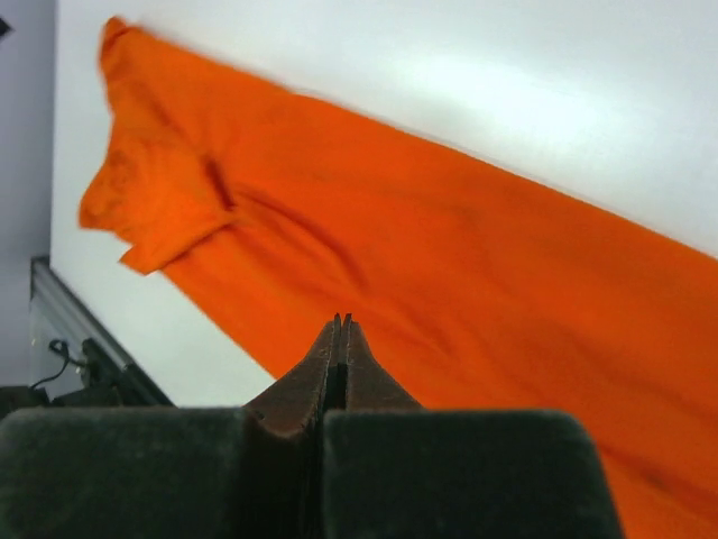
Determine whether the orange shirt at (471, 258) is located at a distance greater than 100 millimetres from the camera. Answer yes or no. Yes.
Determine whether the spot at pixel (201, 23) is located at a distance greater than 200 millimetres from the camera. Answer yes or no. Yes.
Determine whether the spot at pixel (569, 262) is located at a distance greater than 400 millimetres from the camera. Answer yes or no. No.
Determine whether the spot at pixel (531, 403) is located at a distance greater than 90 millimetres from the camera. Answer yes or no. Yes.
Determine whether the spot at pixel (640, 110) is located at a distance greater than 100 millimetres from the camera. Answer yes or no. Yes.
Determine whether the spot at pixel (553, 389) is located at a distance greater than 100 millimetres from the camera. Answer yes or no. Yes.
